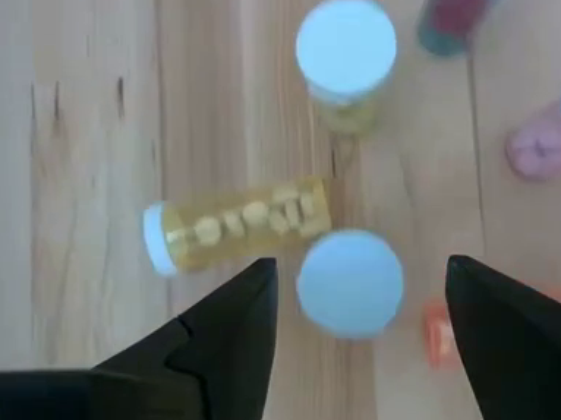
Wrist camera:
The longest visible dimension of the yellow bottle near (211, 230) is 7 cm.
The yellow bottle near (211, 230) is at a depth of 18 cm.
